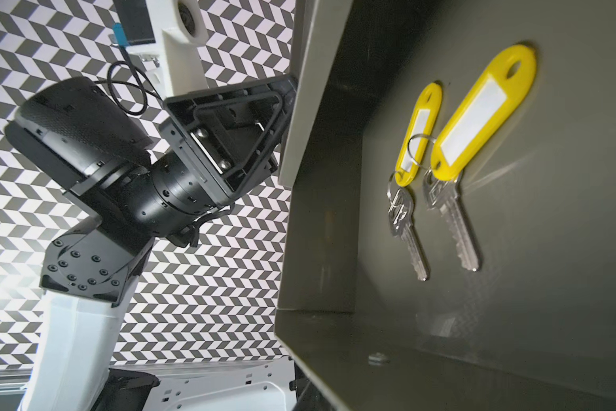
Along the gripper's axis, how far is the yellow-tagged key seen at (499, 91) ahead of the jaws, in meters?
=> Along the gripper's pointing direction, the yellow-tagged key seen at (499, 91) lies ahead of the fingertips by 0.045 m.
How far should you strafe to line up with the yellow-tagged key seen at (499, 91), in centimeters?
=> The sideways correction needed to align the end effector with the yellow-tagged key seen at (499, 91) is 5.1 cm right.
